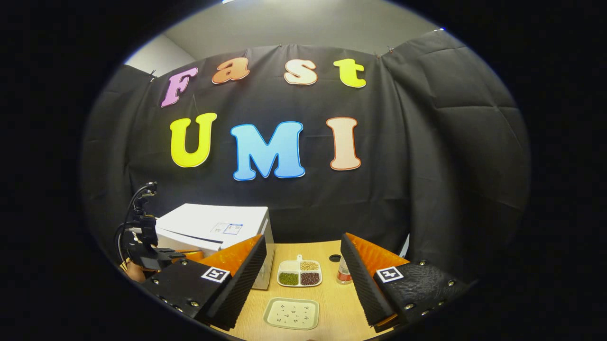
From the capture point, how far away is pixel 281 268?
44.5 cm

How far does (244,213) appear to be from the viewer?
0.481m

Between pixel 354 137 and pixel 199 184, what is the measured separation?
0.813 metres

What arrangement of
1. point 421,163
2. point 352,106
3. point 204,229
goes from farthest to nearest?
point 352,106 > point 421,163 > point 204,229

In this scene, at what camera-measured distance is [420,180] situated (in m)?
0.563

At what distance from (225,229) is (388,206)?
2.479ft

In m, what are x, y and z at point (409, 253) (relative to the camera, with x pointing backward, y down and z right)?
(-0.538, 0.472, 0.551)

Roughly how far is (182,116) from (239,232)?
755 mm

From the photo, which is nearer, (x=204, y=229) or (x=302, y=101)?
(x=204, y=229)

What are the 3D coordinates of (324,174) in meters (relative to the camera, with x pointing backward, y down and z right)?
(-0.681, 0.008, 0.090)

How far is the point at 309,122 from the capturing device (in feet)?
2.167

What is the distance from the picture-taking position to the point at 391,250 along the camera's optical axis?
0.721 meters

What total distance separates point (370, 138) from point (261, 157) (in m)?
0.538

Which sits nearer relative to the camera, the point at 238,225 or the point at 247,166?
the point at 238,225

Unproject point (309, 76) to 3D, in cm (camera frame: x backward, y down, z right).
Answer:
(-64.7, -58.6, 3.0)

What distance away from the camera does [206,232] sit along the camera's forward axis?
32.1 centimetres

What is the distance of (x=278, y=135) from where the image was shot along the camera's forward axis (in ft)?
2.122

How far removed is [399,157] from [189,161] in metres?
1.070

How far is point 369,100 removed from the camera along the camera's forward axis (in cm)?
68.5

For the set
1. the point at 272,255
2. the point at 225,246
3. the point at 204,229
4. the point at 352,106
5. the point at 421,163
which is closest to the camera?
the point at 225,246

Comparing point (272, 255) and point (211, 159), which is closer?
point (272, 255)

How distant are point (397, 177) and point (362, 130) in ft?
1.067

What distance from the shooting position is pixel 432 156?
20.31 inches
